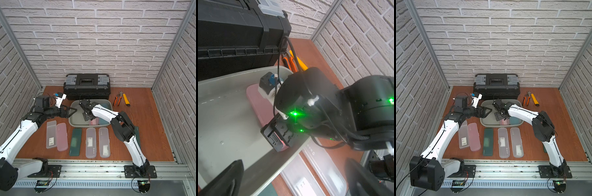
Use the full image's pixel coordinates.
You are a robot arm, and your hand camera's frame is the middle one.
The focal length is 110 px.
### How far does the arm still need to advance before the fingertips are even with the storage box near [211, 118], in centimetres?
approximately 16.2 centimetres

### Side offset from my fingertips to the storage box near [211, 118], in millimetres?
206 millimetres to the left

